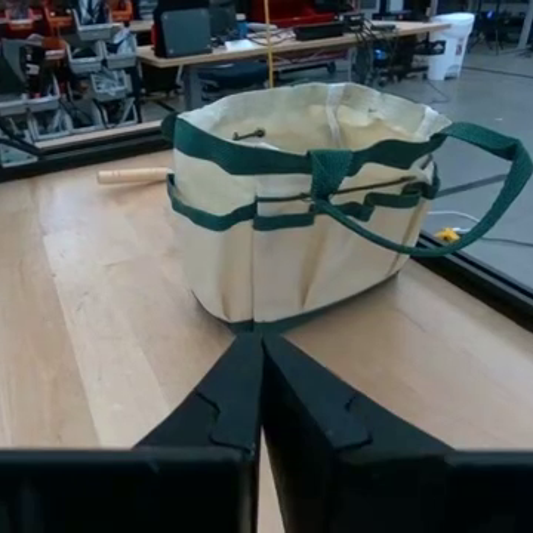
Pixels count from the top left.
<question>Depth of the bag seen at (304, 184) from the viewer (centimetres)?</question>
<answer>approximately 27.2 centimetres</answer>
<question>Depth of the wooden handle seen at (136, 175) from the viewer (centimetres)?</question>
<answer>approximately 62.5 centimetres</answer>
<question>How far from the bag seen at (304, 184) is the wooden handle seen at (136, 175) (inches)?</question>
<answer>approximately 15.4 inches</answer>
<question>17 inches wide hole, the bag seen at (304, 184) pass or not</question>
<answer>yes</answer>
